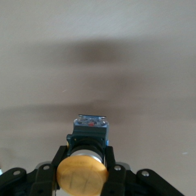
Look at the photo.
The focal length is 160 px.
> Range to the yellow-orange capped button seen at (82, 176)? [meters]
0.111 m
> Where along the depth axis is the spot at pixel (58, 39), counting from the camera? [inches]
8.6 in
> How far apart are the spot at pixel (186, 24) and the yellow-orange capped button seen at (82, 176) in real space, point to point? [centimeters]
22.2 cm
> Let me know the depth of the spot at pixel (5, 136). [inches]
10.9 in
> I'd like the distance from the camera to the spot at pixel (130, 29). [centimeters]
21.3 cm
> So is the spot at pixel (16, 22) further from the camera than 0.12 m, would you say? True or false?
true
